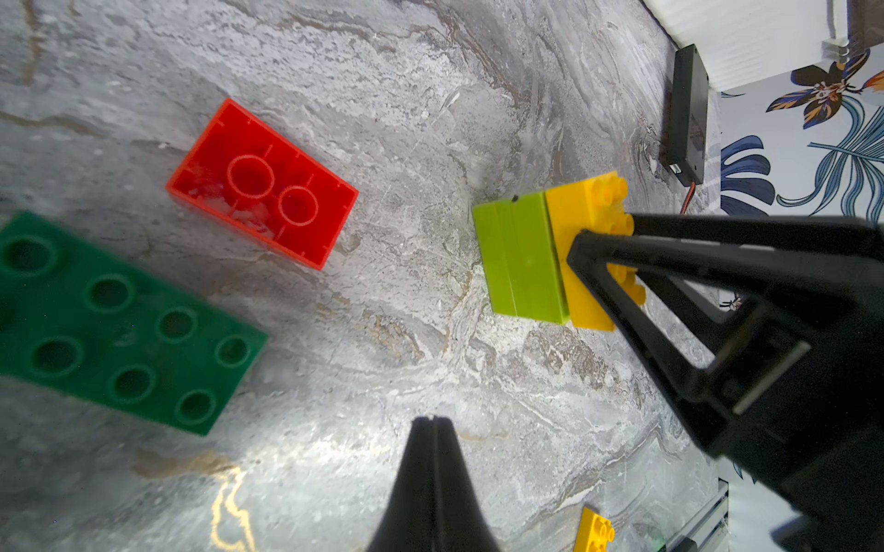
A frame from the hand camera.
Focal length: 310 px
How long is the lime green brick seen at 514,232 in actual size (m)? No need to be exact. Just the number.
0.06
